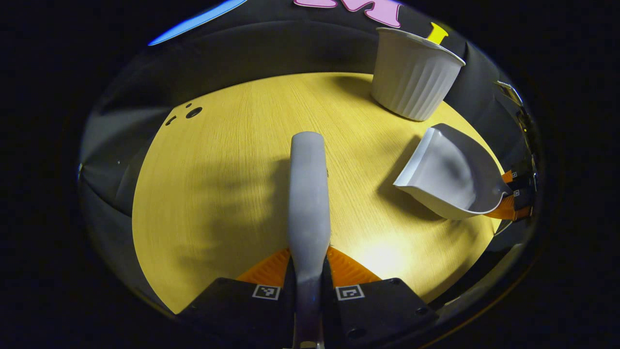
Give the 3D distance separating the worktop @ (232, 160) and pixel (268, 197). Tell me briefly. Somewhere around 9.1 centimetres.
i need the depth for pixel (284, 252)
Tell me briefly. Maybe 12.3 centimetres.
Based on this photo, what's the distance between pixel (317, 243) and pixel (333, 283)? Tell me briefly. 3.6 centimetres or so.
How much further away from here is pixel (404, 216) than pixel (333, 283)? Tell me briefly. Close to 9.9 centimetres.
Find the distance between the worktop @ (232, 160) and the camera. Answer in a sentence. The depth is 21.2 centimetres.
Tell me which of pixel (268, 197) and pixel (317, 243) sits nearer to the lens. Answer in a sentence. Pixel (317, 243) is closer.
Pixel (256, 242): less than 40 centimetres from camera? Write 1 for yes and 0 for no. 1
